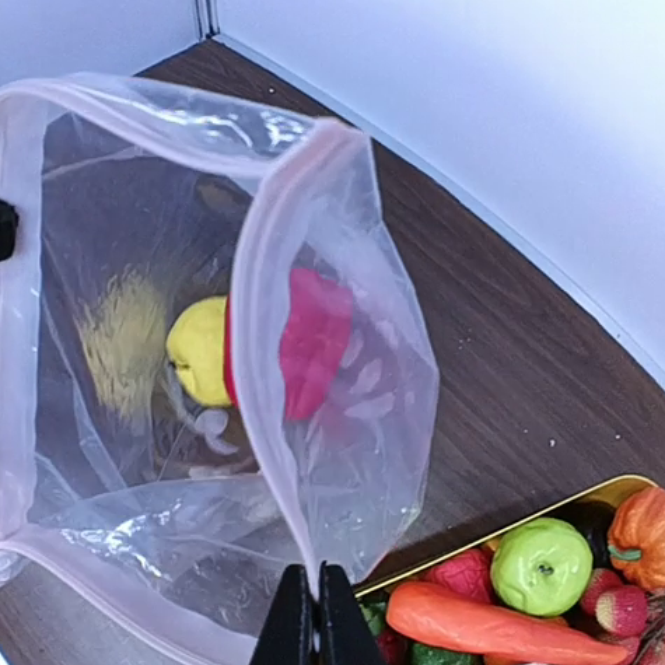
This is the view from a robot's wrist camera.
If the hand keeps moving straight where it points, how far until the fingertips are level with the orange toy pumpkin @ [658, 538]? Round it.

11 cm

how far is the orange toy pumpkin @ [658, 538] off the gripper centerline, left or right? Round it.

right 23 cm

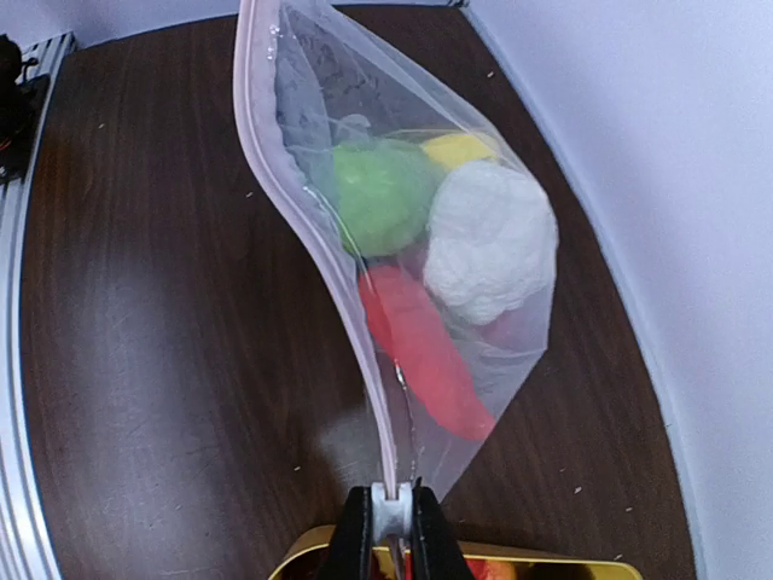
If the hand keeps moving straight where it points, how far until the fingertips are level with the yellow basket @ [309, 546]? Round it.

8 cm

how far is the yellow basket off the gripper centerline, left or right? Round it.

left 6 cm

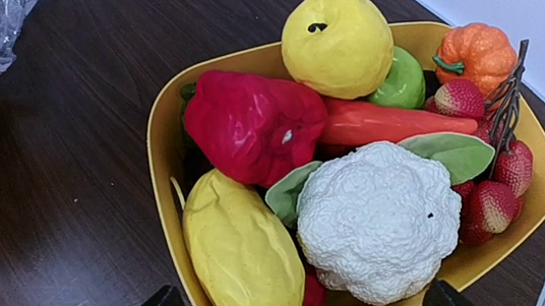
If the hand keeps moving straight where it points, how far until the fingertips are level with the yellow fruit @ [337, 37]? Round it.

14 cm

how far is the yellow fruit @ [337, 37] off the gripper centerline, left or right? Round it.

right 2 cm

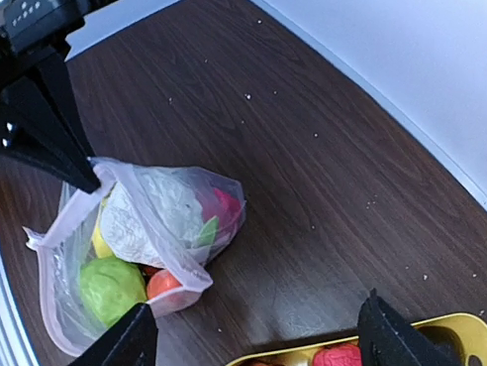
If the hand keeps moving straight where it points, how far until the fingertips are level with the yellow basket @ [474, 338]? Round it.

10 cm

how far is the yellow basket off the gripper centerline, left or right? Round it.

right 25 cm

